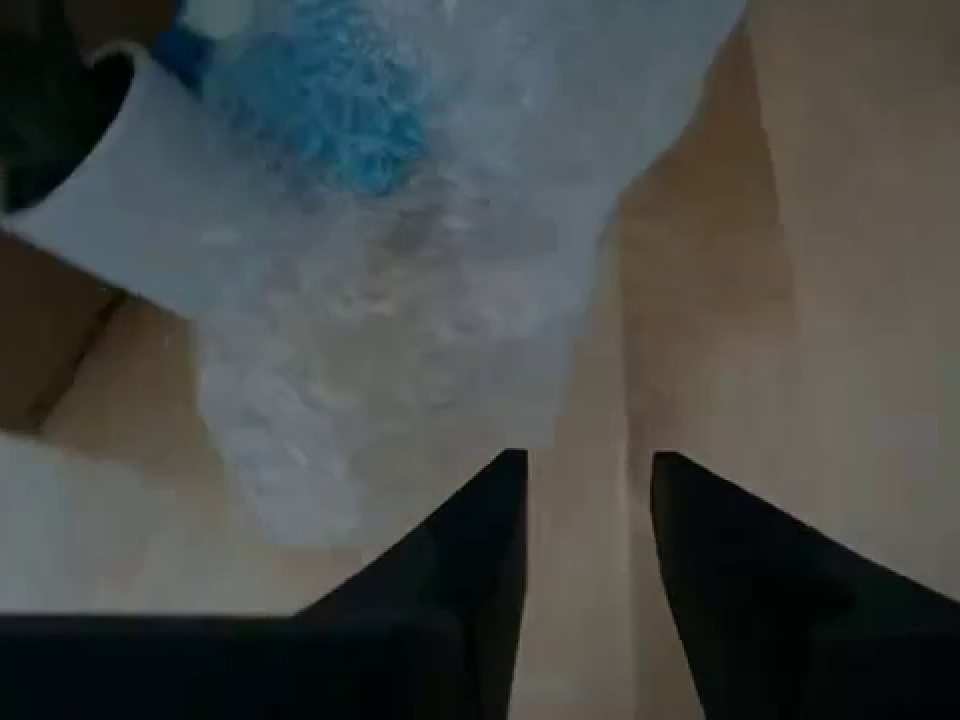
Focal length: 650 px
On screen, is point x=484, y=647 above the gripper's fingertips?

No.

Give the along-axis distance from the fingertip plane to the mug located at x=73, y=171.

11.3 cm.

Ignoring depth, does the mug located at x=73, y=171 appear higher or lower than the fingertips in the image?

Higher.

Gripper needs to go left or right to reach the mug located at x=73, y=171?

Left.

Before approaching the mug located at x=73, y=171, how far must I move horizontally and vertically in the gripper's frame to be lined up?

15.3 cm left, 4.4 cm up.

